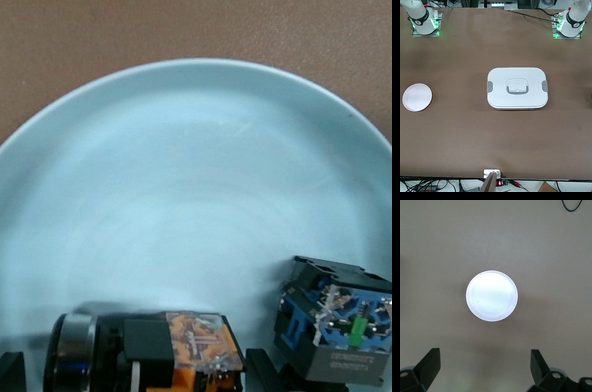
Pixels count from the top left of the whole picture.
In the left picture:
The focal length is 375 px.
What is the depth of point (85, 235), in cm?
14.3
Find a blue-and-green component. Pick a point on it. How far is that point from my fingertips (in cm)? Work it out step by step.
Where the fingertips would meet: pixel (137, 358), depth: about 16.4 cm
Blue-and-green component: pixel (342, 321), depth: about 13.3 cm
Forward = object depth - fingertip depth = 13.3 - 16.4 = -3.1 cm
Right of the fingertips: about 7.6 cm
Down from the fingertips: about -2.5 cm
Straight-line distance = sqrt(forward^2 + right^2 + down^2) = sqrt((-3.1)^2 + 7.6^2 + (-2.5)^2) = 8.6 cm
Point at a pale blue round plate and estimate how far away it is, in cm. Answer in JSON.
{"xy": [168, 195], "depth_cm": 14.3}
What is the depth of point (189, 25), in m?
0.131
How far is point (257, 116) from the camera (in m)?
0.136
